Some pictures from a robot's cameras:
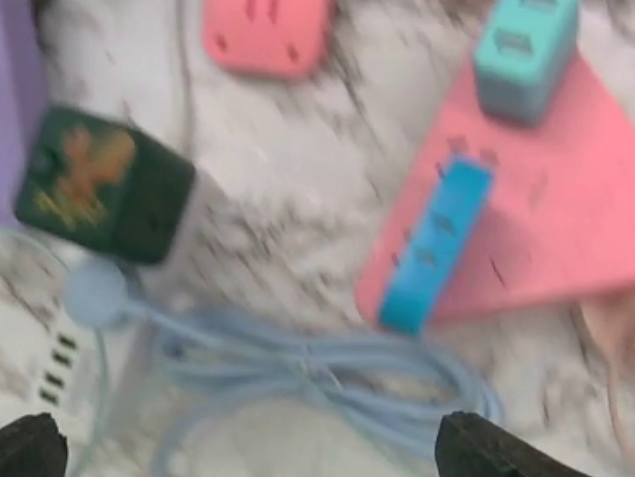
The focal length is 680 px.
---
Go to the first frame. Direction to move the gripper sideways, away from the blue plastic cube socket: left.
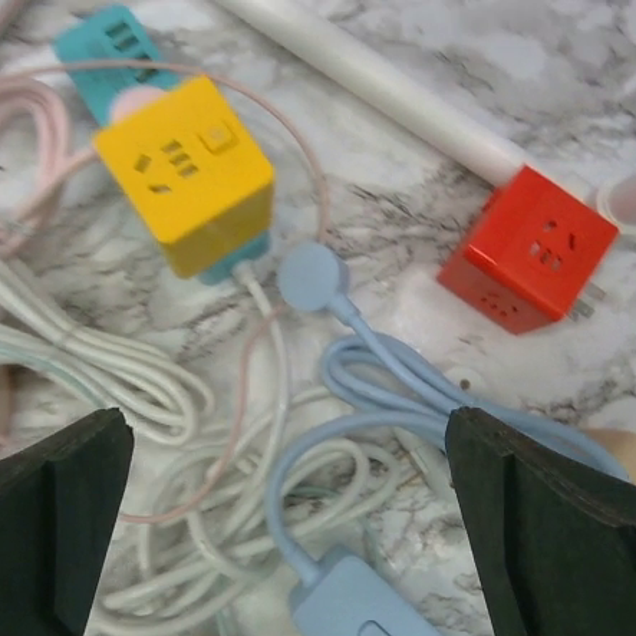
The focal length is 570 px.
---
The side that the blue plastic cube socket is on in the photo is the left.
